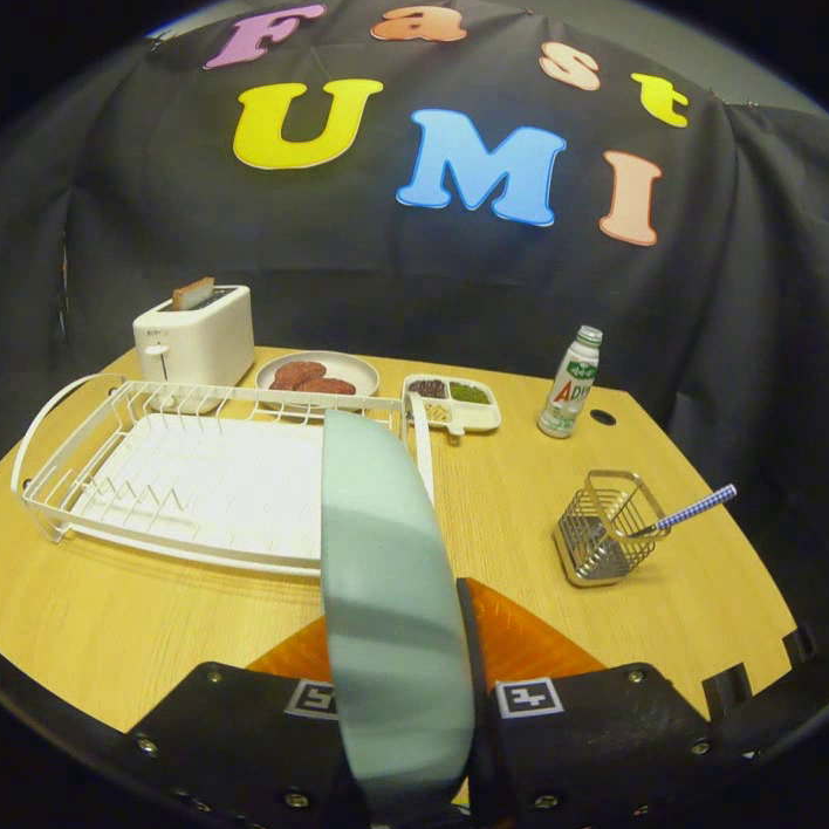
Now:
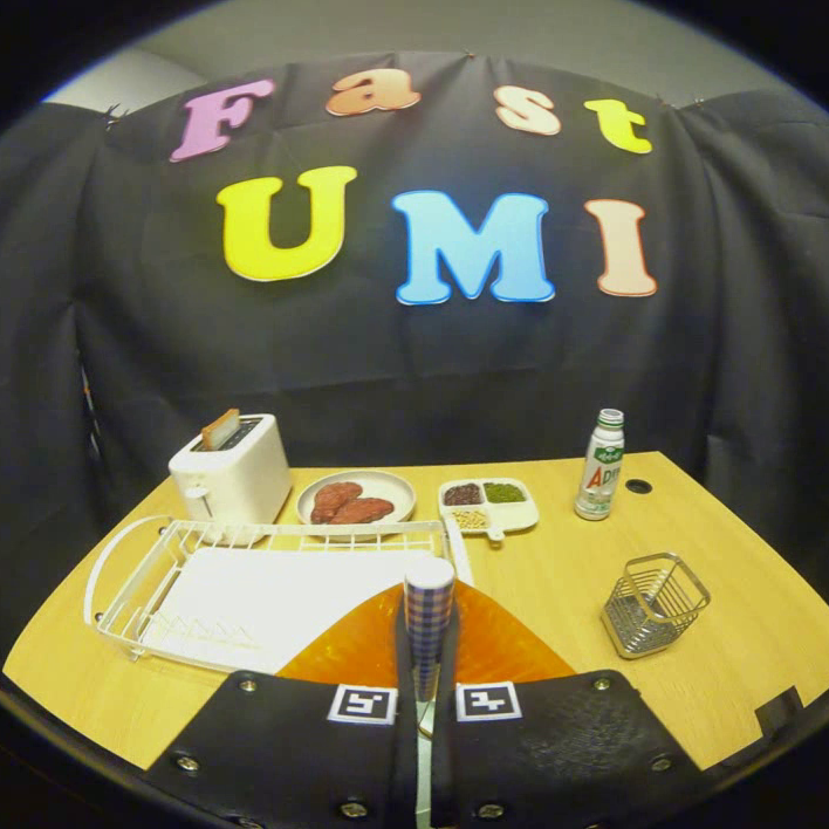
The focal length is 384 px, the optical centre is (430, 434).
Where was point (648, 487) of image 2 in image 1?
[612, 420]
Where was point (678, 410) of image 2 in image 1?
[653, 360]
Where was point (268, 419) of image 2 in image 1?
[242, 290]
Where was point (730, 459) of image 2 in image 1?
[695, 418]
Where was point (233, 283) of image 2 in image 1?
[235, 169]
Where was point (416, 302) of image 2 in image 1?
[414, 204]
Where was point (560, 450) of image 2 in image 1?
[531, 369]
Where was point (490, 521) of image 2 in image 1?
[451, 416]
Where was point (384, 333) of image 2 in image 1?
[376, 228]
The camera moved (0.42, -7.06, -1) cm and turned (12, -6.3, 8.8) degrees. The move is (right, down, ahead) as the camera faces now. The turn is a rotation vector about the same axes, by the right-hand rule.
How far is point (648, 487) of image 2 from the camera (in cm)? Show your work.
In image 1: (612, 420)
Lens distortion: too large to triangulate
Depth by eye ≈ 65.9 cm
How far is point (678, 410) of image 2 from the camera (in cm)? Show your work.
In image 1: (653, 360)
Lens distortion: too large to triangulate
Depth by eye ≈ 92.8 cm
